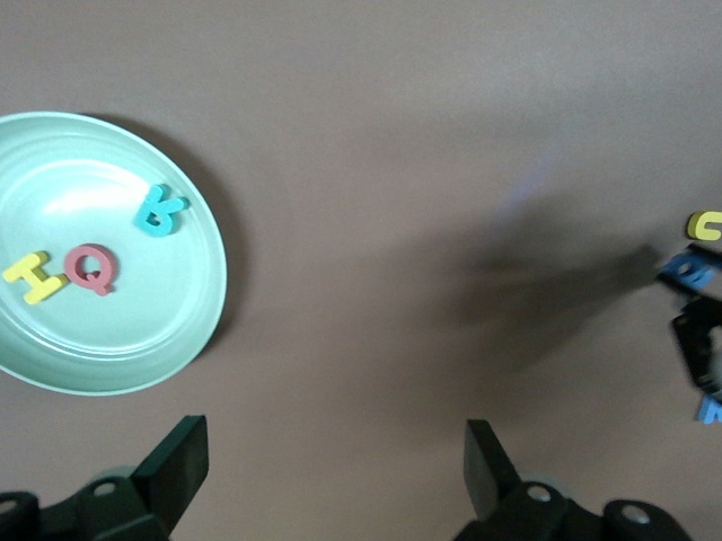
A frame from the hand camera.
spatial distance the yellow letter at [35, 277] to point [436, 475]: 365 millimeters
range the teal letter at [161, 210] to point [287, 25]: 150 millimeters
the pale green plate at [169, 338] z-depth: 331 millimeters
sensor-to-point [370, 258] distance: 339 millimeters
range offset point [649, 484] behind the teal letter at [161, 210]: 130 millimeters
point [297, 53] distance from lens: 292 millimeters
